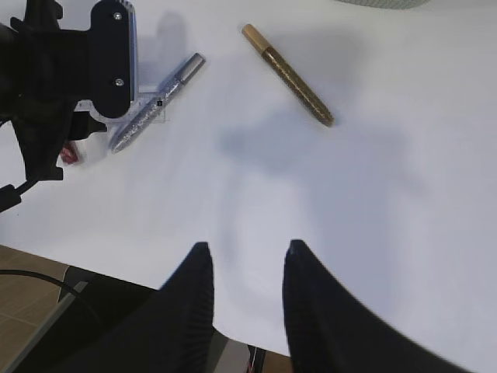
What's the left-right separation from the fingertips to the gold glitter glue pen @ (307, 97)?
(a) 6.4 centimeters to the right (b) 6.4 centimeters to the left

a

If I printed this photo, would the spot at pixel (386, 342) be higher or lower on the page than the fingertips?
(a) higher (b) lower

b

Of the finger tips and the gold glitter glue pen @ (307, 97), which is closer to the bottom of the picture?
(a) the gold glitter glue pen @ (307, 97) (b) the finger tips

b

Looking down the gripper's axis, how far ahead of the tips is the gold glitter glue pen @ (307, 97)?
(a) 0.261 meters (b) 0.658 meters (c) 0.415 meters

a

